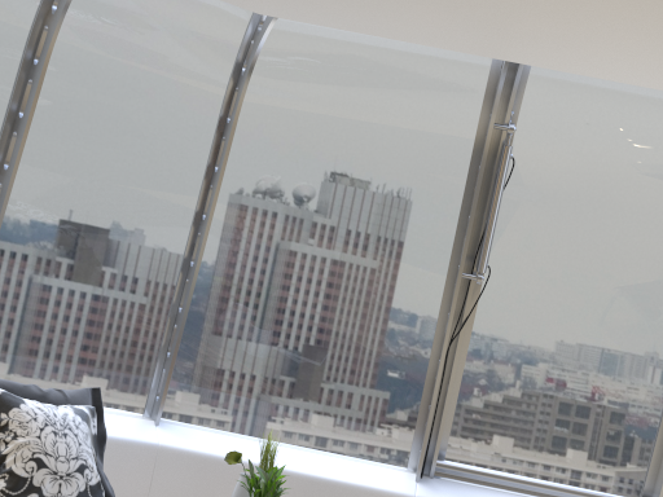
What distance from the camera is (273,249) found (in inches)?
276

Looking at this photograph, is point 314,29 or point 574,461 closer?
point 314,29

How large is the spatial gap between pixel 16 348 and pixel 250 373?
1412mm

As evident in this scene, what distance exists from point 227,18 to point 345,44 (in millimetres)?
675

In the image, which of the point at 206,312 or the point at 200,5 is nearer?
the point at 200,5

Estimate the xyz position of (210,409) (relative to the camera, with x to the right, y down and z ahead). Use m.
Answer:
(-0.76, 1.02, 7.24)

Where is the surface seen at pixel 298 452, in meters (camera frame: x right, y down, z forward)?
(-0.20, 1.25, 6.97)

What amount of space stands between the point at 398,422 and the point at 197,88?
2.37 m

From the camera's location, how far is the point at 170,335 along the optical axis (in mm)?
7156

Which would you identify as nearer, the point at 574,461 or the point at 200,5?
the point at 200,5

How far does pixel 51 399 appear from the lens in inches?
208

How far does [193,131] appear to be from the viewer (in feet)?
22.5

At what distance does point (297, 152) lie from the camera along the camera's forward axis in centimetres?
690

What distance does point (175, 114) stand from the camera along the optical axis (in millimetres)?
6774

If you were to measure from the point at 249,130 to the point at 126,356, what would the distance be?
5.22ft

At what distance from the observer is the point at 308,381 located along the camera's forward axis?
7.14 meters

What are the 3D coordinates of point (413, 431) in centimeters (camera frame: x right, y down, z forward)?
(51, 115, 712)

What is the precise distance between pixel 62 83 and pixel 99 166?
1.69 feet

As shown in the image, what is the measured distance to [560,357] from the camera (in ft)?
22.7

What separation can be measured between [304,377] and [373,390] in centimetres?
44

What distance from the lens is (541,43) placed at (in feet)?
17.0
